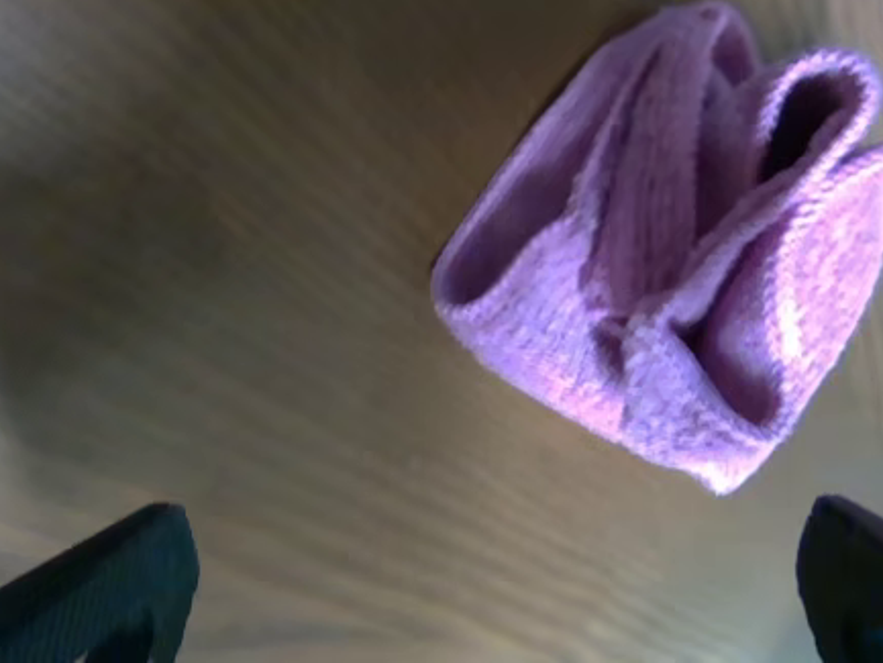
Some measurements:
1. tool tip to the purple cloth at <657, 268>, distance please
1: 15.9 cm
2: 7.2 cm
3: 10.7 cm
2
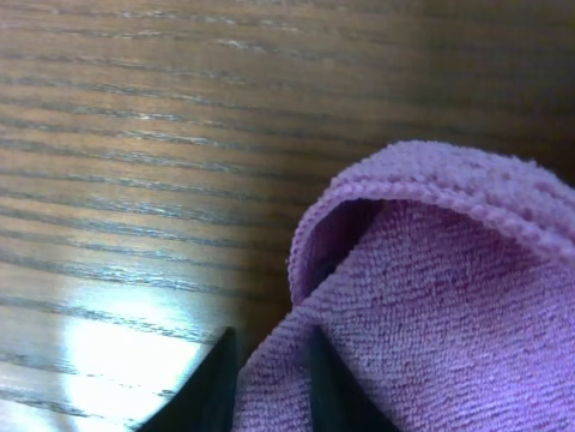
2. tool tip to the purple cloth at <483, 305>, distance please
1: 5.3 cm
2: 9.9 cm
1
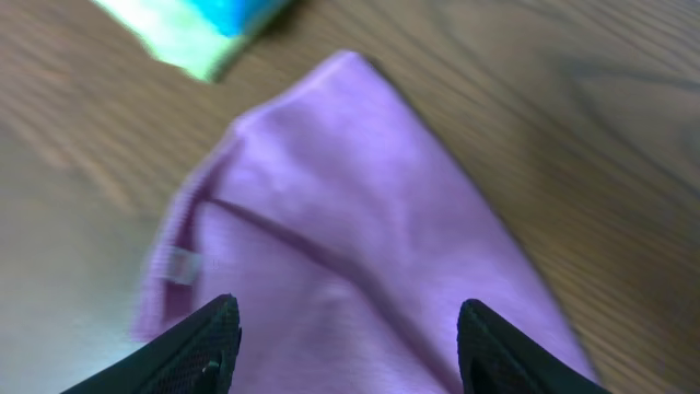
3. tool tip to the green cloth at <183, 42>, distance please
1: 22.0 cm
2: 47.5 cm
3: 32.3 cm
1
